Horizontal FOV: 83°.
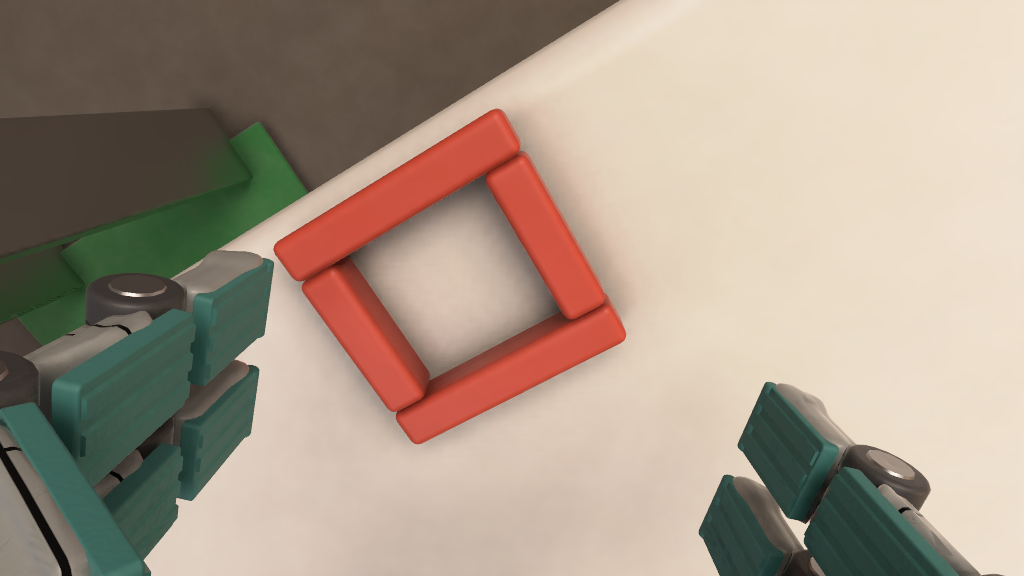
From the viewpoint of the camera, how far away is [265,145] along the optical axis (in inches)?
37.36

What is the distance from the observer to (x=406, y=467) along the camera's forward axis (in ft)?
0.755

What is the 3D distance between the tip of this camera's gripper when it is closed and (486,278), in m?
0.066

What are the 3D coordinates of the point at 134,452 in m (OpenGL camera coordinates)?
(-0.068, -0.030, -0.105)

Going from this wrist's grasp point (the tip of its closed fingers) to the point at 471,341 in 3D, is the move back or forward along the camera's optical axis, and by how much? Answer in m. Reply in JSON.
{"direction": "forward", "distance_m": 0.065}

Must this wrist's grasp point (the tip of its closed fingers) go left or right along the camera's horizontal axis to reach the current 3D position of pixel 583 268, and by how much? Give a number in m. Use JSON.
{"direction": "right", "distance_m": 0.025}

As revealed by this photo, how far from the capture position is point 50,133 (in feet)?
2.031

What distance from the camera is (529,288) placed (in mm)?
205

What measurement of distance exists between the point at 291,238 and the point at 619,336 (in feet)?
0.358

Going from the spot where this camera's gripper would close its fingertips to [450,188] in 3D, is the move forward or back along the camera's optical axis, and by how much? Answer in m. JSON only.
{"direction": "forward", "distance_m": 0.030}

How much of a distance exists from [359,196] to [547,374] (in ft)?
0.273

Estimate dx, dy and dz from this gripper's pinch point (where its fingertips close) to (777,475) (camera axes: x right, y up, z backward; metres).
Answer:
(0.061, -0.012, 0.017)

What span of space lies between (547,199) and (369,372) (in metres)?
0.083

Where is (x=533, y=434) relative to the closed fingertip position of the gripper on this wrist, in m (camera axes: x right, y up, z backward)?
(0.010, -0.026, -0.077)

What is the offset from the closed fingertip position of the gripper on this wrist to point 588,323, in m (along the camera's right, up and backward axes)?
(0.027, 0.018, -0.042)

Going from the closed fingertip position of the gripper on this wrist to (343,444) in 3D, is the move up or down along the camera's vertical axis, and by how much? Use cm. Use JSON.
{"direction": "down", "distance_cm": 3.1}

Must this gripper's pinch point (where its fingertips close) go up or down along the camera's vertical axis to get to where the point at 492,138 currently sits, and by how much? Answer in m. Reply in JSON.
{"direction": "up", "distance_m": 0.073}

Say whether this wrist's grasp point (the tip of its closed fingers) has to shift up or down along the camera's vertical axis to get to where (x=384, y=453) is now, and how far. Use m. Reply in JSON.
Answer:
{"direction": "down", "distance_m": 0.035}

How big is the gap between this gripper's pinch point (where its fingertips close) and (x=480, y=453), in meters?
0.088

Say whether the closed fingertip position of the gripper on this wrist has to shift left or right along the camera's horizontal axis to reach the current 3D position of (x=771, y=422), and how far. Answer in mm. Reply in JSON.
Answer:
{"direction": "right", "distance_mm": 63}
